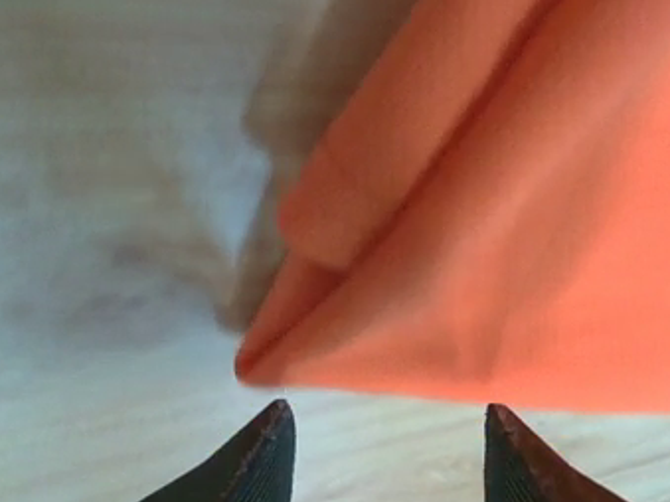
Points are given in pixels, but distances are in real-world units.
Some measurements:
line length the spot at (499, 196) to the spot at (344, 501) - 13 centimeters
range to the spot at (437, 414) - 20 centimeters
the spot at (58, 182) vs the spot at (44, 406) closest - the spot at (58, 182)
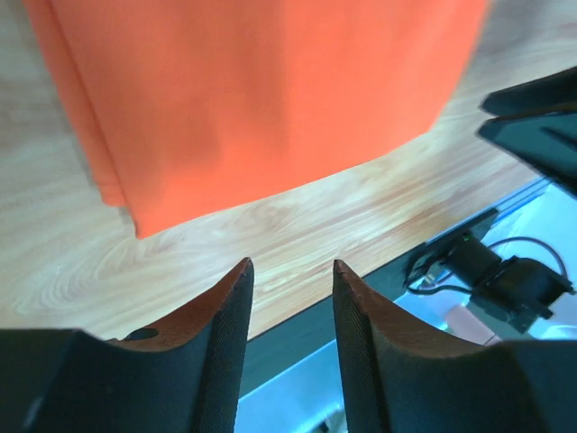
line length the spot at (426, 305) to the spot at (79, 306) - 63 centimeters
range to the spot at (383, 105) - 21 centimeters
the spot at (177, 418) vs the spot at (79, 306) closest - the spot at (177, 418)
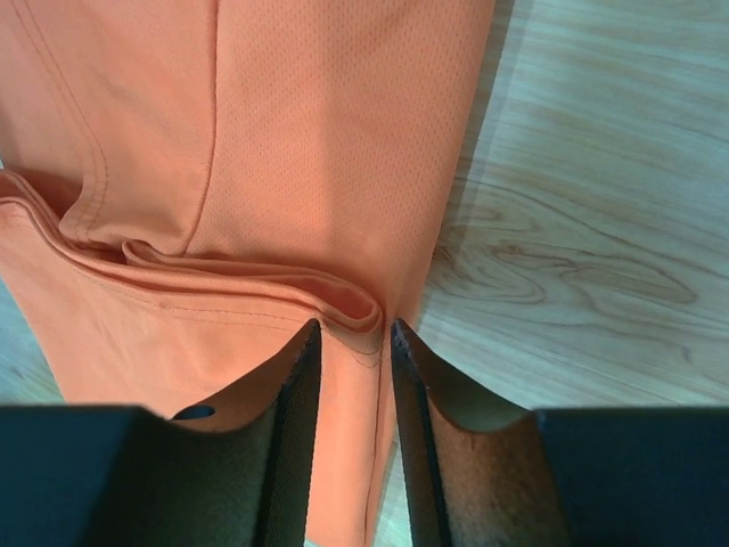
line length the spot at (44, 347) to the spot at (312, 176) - 25 centimeters
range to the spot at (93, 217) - 18 centimeters
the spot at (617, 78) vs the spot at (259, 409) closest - the spot at (259, 409)
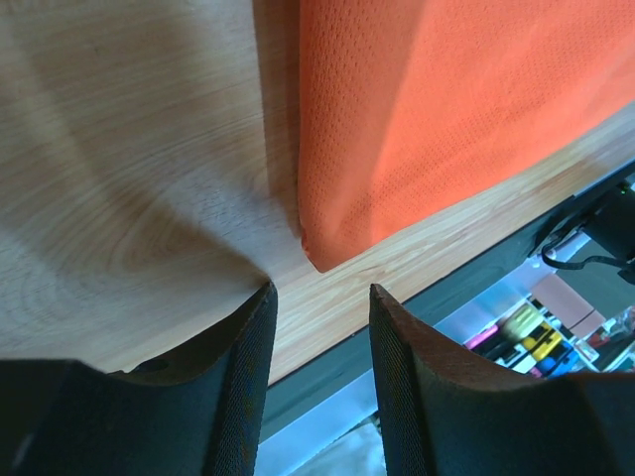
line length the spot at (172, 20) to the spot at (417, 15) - 5 centimeters
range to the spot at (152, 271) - 10 centimeters
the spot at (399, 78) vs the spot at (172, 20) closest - the spot at (172, 20)
